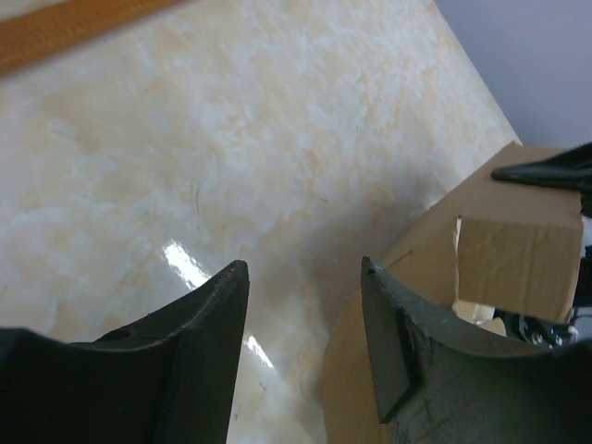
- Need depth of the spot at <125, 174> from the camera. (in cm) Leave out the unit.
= 21.6
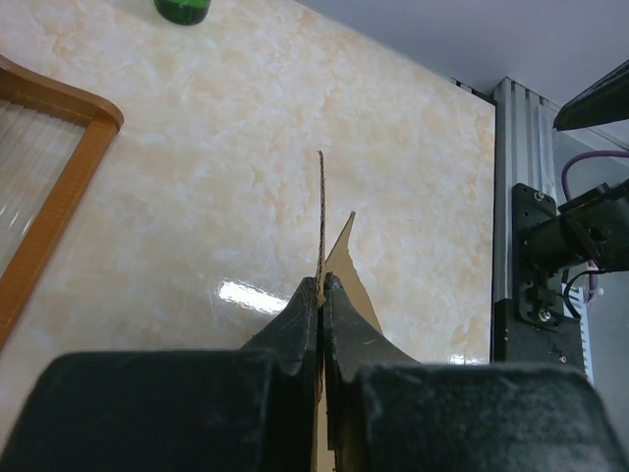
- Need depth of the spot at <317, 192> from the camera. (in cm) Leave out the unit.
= 41.9
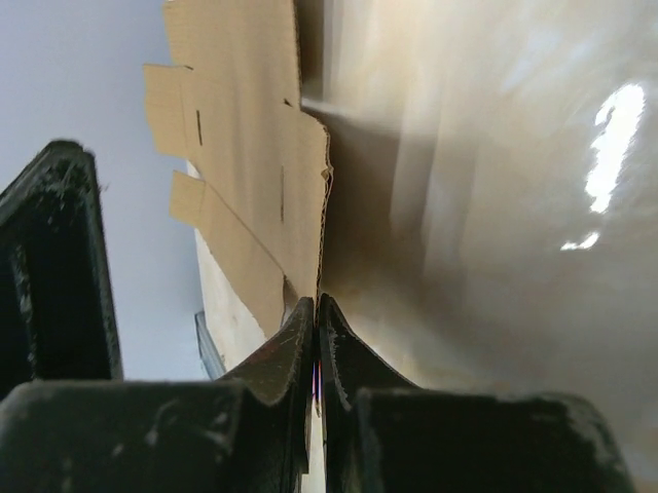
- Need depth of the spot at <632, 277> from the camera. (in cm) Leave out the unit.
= 7.1
